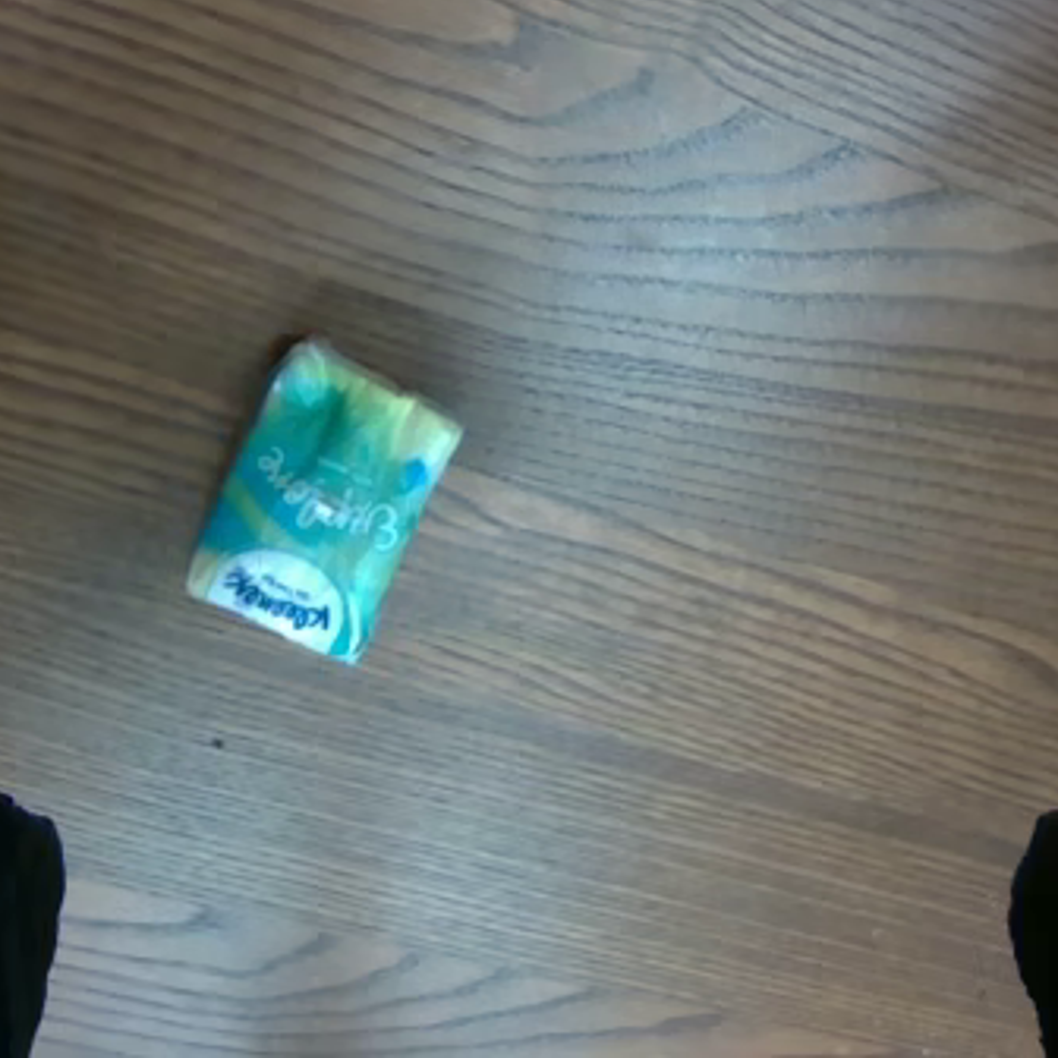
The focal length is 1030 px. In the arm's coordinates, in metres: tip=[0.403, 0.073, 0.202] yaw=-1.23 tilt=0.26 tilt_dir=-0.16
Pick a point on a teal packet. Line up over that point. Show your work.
Teal packet: pixel (347, 448)
Spot straight below the gripper: (434, 467)
Gap right in the image ≈ -0.023 m
Gap up in the image ≈ 0.005 m
Image right, in the arm's axes = (cos(yaw), sin(yaw)) = (cos(-1.23), sin(-1.23)) = (0.334, -0.942)
Image up, in the arm's axes = (-sin(yaw), cos(yaw)) = (0.942, 0.334)
Move = gap right × image right + gap up × image up = -0.023 × (0.334, -0.942) + 0.005 × (0.942, 0.334) = (-0.003, 0.023) m
Goal = tip + move = (0.403, 0.073) + (-0.003, 0.023) = (0.400, 0.096) m
Length of the move = √((-0.003)² + 0.023²) = 0.023 m
Lined up before moving (within 0.02 m)? 0.023 ≥ 0.02, so no
